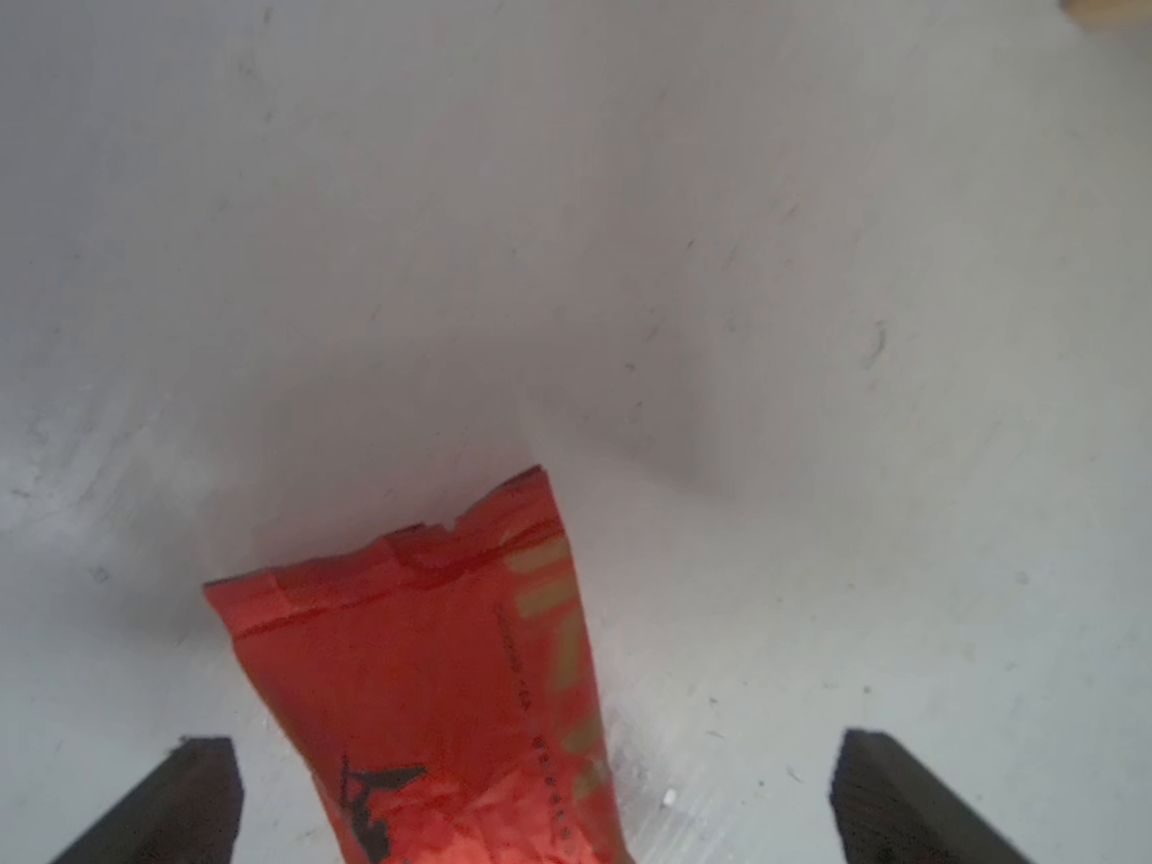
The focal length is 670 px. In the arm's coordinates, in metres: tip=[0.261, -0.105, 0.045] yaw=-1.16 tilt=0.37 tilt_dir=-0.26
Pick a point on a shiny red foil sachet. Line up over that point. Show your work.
Shiny red foil sachet: at (420, 696)
Where the gripper would land: (484, 692)
Gap right in the image ≈ -0.010 m
Gap up in the image ≈ -0.001 m
Image right, in the arm's axes = (cos(yaw), sin(yaw)) = (cos(-1.16), sin(-1.16)) = (0.399, -0.917)
Image up, in the arm's axes = (-sin(yaw), cos(yaw)) = (0.917, 0.399)
Move = gap right · image right + gap up · image up = -0.010 · (0.399, -0.917) + (-0.001) · (0.917, 0.399) = (-0.005, 0.009) m
Target = tip + move = (0.261, -0.105) + (-0.005, 0.009) = (0.256, -0.096) m
Length of the move = √((-0.005)² + 0.009²) = 0.010 m
Lined up already (within 0.02 m)? 0.010 < 0.02, so yes
